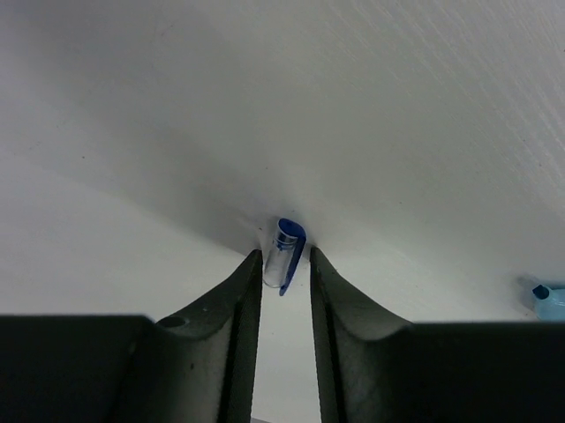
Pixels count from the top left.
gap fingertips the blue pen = 13 mm
